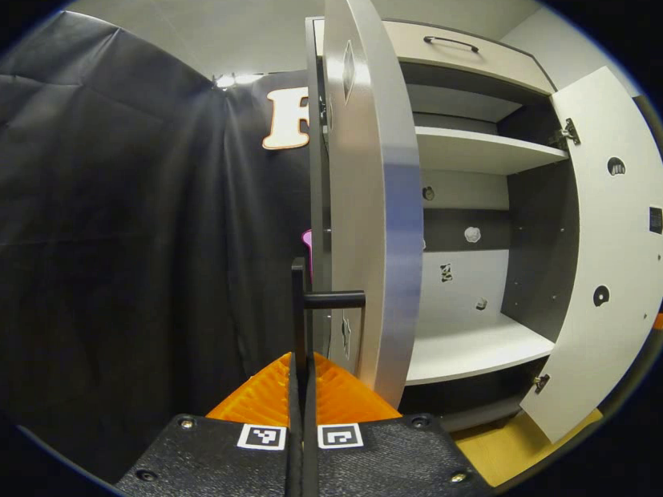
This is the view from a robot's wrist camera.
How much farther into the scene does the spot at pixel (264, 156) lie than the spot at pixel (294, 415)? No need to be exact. 73 cm
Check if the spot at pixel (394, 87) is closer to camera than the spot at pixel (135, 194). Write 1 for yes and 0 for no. 1
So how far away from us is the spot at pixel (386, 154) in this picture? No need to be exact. 9 cm
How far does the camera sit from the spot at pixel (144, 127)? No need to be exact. 52 cm
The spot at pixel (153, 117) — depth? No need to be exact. 54 cm
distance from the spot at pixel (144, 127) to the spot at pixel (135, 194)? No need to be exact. 24 cm
